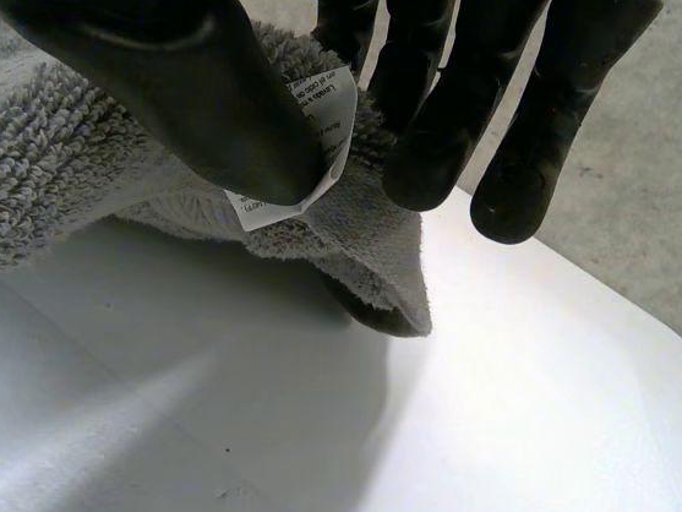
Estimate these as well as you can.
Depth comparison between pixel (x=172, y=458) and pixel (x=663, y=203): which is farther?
Pixel (x=663, y=203).

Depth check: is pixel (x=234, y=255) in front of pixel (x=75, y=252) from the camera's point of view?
No.

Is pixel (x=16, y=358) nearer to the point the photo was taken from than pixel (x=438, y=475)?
Yes.

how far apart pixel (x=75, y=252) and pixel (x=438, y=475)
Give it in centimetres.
About 19.8 cm.

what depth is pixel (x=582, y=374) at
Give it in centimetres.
About 37.7 cm.

